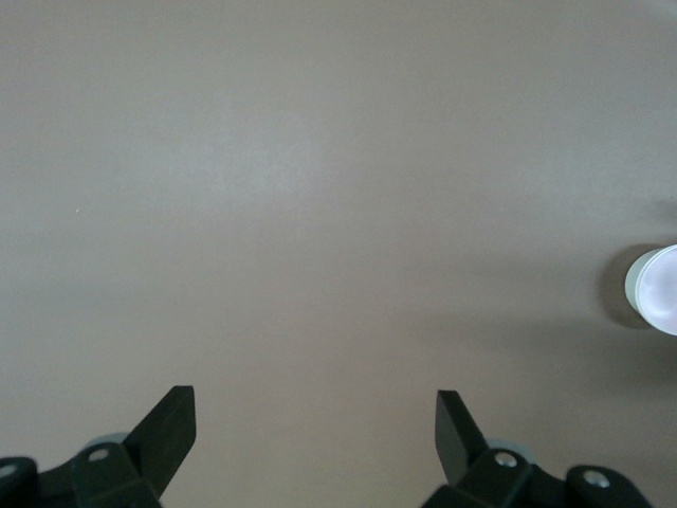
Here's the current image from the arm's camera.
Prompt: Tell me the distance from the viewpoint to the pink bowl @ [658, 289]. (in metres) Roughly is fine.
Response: 0.53

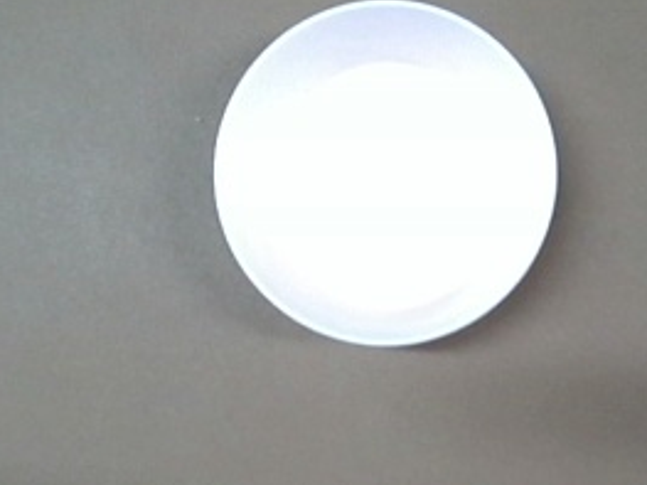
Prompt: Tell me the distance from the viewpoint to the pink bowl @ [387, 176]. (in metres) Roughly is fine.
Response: 0.38

